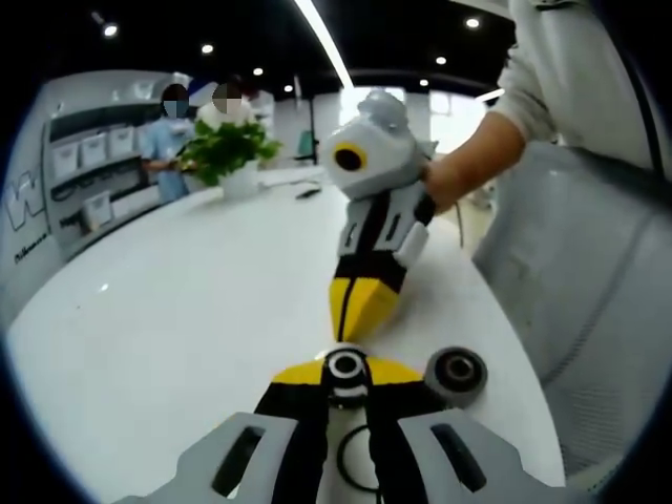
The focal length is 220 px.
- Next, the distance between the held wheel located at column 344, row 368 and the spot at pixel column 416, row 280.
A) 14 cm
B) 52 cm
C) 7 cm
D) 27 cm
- A
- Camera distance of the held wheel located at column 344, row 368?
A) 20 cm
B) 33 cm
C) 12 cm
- C
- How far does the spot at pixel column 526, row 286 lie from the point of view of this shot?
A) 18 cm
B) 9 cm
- A
